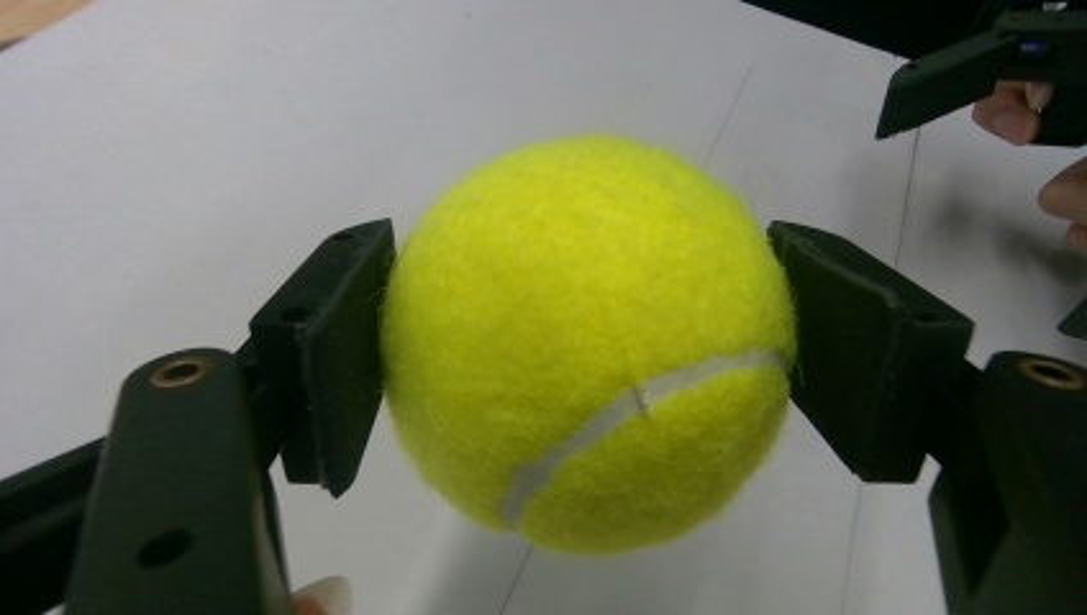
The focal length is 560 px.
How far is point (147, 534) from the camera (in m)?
0.049
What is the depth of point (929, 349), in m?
0.071
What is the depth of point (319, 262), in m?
0.087
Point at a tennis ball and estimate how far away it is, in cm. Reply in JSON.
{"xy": [585, 321], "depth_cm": 5.7}
